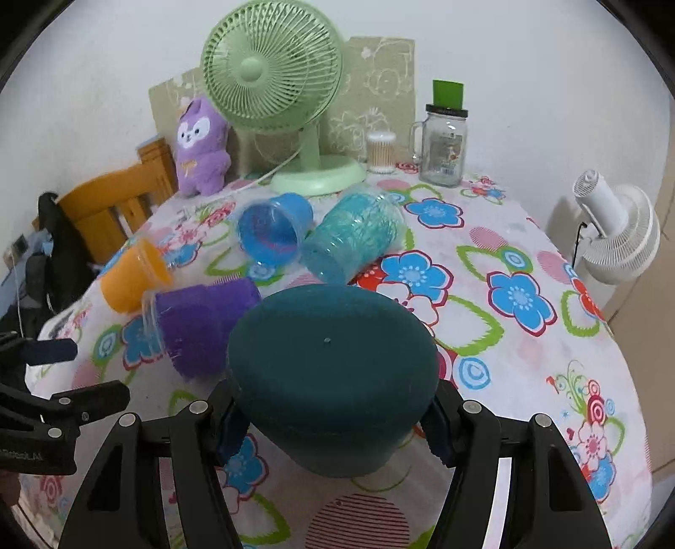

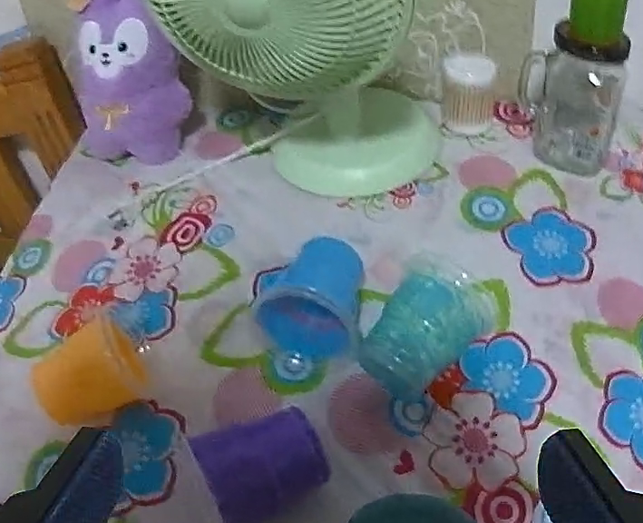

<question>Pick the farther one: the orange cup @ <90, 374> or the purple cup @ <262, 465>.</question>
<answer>My answer is the orange cup.</answer>
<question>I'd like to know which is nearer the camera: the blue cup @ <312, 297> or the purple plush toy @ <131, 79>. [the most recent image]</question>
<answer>The blue cup, it seems.</answer>
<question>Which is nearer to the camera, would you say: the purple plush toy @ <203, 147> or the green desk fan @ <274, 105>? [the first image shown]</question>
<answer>The green desk fan is closer.</answer>
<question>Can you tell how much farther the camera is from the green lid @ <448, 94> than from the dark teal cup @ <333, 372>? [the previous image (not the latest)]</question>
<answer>Roughly 0.230 metres farther from the camera.</answer>
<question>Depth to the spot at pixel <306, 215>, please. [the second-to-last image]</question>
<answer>Roughly 0.262 metres from the viewpoint.</answer>
